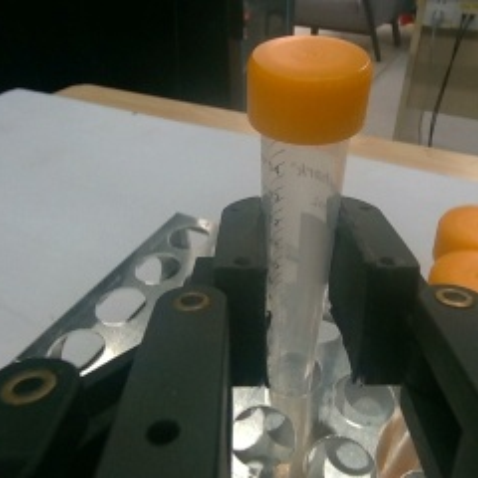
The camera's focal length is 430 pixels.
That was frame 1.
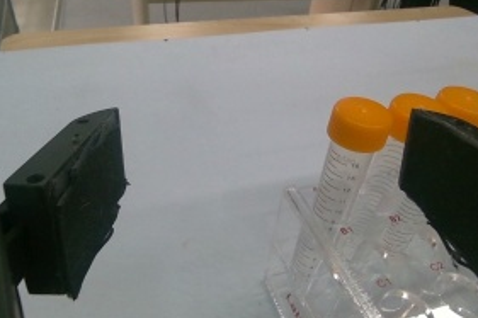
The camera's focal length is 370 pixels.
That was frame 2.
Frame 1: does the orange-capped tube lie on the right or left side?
right
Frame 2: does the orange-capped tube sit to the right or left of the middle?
right
